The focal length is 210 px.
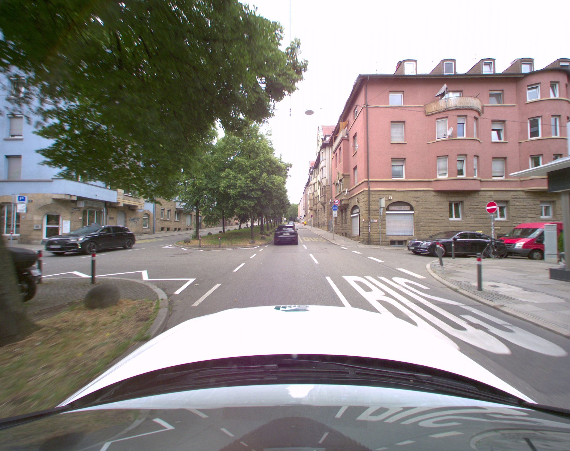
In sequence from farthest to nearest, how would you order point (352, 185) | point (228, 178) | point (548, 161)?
point (352, 185) → point (228, 178) → point (548, 161)

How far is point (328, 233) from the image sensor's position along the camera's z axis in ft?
102

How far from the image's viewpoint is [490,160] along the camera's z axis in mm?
18487

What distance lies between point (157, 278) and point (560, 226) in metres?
11.3

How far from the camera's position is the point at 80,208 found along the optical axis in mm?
18847

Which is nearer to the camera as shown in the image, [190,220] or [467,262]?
[467,262]

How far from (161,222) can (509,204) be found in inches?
1548

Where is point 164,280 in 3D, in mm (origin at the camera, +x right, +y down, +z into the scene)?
(-3593, 1584, 6154)

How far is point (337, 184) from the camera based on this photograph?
26.9 m

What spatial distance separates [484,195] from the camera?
18.3 m

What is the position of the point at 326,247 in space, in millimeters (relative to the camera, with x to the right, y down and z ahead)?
(2842, 1710, 16036)

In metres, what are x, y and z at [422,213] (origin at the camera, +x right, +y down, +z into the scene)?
(11.46, -0.89, 18.28)

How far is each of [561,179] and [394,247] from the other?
1192cm

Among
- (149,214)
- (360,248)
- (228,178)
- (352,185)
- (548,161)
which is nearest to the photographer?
(548,161)

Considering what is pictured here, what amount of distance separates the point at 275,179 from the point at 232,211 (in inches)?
179

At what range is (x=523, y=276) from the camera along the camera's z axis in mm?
6099

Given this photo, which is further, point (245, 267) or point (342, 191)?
point (342, 191)

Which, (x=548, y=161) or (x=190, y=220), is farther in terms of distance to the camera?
(x=190, y=220)

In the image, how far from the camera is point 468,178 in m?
17.6

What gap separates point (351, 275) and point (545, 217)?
74.7 feet

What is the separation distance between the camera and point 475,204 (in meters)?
18.3

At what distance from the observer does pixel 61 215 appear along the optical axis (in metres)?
17.7

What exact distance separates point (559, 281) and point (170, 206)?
37709mm
